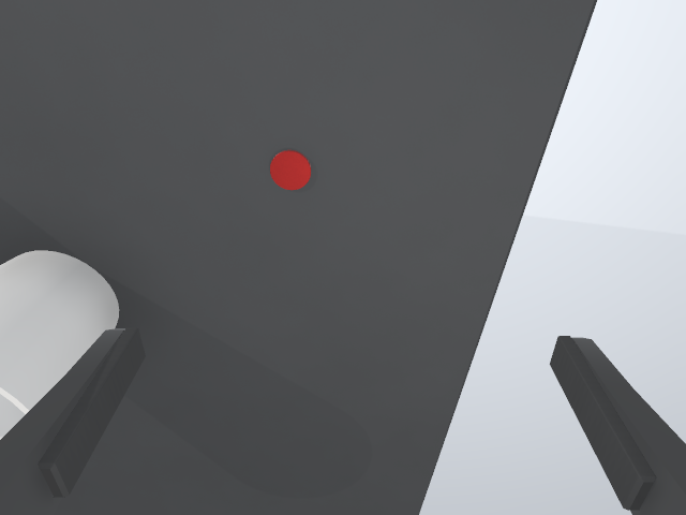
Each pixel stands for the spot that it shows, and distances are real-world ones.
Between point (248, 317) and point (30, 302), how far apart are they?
10.1 cm

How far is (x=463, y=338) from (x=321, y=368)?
0.084 metres

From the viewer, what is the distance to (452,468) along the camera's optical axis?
132.8cm

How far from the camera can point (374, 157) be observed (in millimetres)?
211

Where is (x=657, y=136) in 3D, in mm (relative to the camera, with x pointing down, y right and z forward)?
(-212, 552, 832)

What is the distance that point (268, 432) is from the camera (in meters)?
0.311

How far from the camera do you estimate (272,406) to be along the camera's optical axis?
0.975ft

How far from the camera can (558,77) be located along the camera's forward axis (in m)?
0.191

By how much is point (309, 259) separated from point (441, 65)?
108 millimetres

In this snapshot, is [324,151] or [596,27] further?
[596,27]

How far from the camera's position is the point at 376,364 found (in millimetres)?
276

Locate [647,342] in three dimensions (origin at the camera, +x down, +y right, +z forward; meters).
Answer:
(0.192, 0.689, 1.071)

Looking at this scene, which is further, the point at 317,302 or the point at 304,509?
the point at 304,509

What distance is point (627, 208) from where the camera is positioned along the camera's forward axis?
2.967 ft

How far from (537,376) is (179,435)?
1.015m

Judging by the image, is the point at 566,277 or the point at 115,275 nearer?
the point at 115,275

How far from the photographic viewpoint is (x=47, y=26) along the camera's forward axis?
7.42 inches
